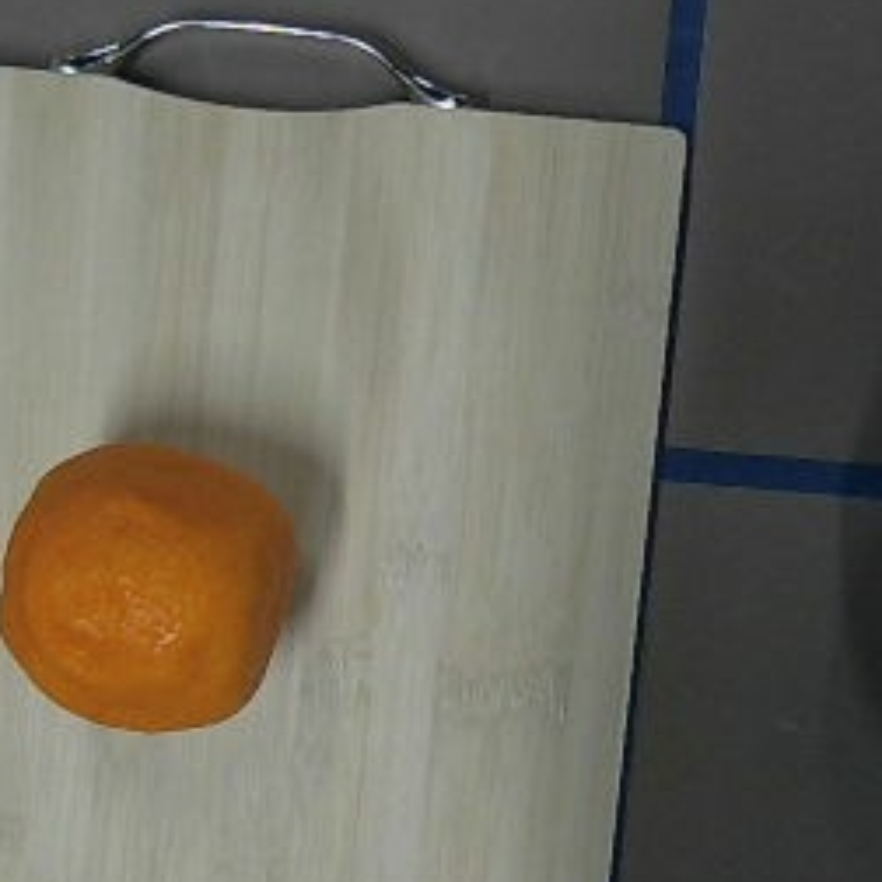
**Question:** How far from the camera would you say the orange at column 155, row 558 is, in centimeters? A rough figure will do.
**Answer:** 40 cm

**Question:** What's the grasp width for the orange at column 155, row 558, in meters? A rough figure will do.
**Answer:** 0.07 m

